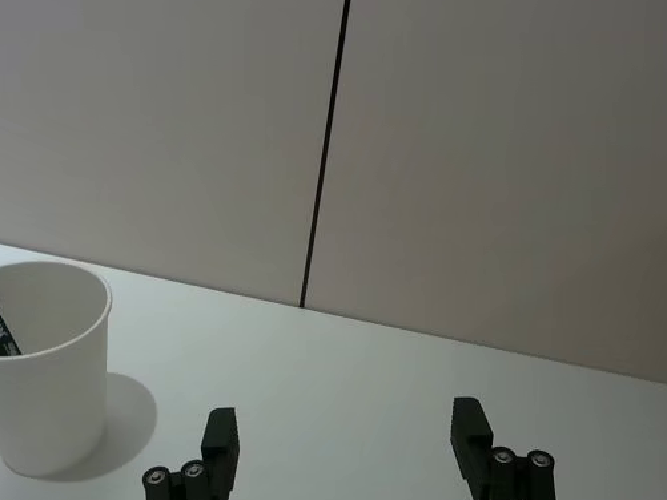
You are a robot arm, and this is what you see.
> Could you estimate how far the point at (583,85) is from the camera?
363 millimeters
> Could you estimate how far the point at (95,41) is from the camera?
399 millimeters
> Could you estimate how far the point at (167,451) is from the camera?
352 millimeters
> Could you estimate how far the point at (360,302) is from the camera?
492 millimeters
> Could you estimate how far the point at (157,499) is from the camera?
138 millimeters
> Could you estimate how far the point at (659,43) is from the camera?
343 millimeters
